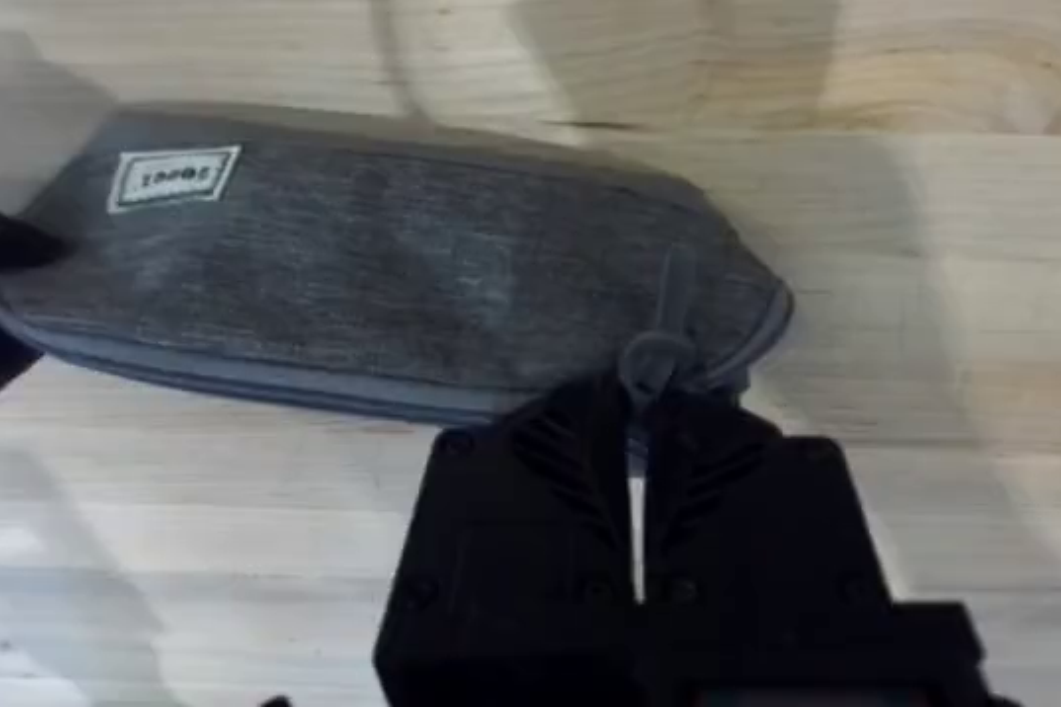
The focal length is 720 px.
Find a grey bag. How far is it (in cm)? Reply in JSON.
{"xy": [305, 269], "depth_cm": 19.9}
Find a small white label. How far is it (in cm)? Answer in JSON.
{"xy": [161, 176], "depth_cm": 21.2}
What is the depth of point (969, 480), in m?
0.321
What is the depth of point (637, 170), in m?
0.249
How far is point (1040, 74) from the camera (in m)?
0.231
